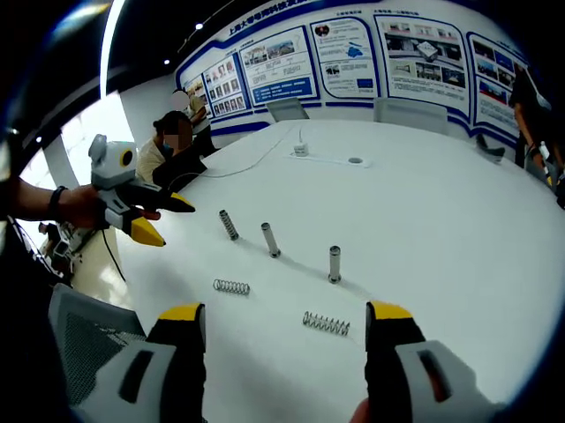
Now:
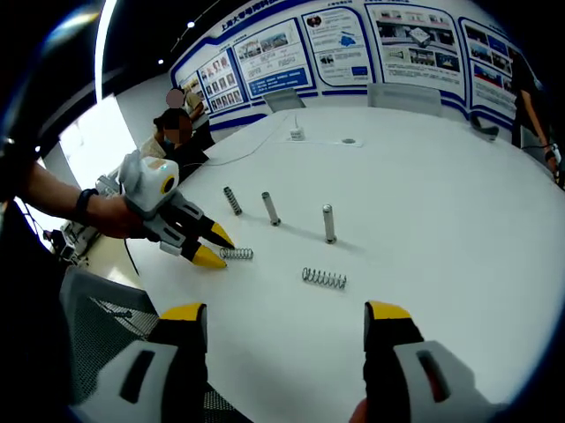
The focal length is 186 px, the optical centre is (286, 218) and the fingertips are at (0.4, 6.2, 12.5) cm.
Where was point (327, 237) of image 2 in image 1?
[330, 276]
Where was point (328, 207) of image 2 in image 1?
[336, 250]
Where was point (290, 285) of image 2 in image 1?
[289, 327]
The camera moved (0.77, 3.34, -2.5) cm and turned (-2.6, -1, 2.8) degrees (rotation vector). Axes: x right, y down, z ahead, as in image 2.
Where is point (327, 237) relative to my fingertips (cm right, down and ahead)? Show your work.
Same point in image 1: (330, 276)
Lens distortion: too large to triangulate
Depth by eye ~ 24.2 cm
Right of the camera = (x - centre x) * depth / focal length = (327 - 286) * 24.2 / 186 = 5.3 cm
Down from the camera = (y - centre y) * depth / focal length = (237 - 218) * 24.2 / 186 = 2.5 cm
Offset = (right, down, depth) - fingertips = (5.3, 2.5, 24.2) - (0.4, 6.2, 12.5) = (4.9, -3.7, 11.7) cm
Between the fingers? no
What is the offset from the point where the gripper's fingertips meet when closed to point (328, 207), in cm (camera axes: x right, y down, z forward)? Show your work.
Same point in image 1: (336, 250)
Lens distortion: small
Without the rotation = (336, 250) rotated by (2.6, 1, -2.8) degrees = (340, 239)
Parallax in y = 239 - 207 = 32 px
Pixels from centre = 239 - 218 = 21 px
Depth = (focal length * move down - pixels from centre * move ahead) / parallax = (186 * 3.34 - 21 * (-2.5)) / 32 = (621.24 - (-52.5)) / 32 = 673.74 / 32 = 21.1 cm
Right of the camera = (x - centre x) * depth / focal length = (328 - 286) * 21.1 / 186 = 4.8 cm
Down from the camera = (y - centre y) * depth / focal length = (207 - 218) * 21.1 / 186 = -1.2 cm
Offset = (right, down, depth) - fingertips = (4.8, -1.2, 21.1) - (0.4, 6.2, 12.5) = (4.4, -7.4, 8.6) cm
Between the fingers? no
